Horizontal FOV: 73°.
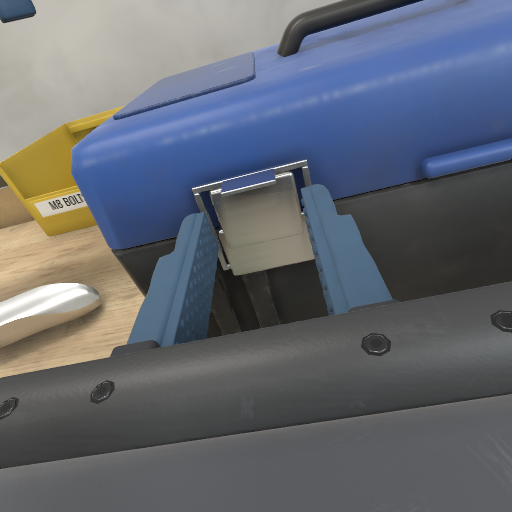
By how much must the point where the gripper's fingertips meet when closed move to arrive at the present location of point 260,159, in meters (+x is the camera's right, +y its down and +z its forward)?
(0.001, -0.028, 0.006)

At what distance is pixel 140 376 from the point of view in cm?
6.6

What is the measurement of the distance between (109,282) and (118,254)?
0.238 m

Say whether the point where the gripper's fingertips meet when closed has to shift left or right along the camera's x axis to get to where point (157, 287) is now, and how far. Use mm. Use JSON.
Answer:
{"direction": "left", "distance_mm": 32}

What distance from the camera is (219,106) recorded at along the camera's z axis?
15.2cm

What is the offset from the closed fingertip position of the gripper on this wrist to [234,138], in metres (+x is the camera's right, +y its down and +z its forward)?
(-0.010, -0.036, 0.001)

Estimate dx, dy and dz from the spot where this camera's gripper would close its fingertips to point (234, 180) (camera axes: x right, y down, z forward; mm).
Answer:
(-10, -18, 2)

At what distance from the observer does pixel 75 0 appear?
61.9cm

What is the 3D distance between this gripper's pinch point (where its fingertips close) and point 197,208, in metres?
0.036

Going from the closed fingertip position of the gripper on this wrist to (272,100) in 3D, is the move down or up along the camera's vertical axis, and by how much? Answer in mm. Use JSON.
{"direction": "up", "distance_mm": 50}

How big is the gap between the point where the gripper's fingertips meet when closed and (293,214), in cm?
2.3

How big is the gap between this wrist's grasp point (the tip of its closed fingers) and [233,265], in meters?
0.041

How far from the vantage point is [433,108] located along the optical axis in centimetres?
14.6

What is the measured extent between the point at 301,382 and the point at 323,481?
0.049 feet

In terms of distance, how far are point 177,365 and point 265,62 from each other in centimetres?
20.9

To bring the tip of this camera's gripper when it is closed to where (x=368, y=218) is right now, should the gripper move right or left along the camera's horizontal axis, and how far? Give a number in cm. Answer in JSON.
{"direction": "right", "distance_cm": 5.6}

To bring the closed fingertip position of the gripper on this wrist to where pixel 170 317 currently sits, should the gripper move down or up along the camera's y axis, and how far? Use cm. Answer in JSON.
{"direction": "down", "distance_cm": 3.3}

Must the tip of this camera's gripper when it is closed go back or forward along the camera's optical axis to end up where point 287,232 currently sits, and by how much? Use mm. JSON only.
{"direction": "forward", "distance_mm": 20}

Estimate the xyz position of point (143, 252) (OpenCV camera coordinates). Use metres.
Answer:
(-0.060, -0.002, 0.185)

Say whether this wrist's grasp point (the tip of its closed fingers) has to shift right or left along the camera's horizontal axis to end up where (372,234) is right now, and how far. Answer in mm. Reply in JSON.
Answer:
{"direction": "right", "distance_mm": 60}
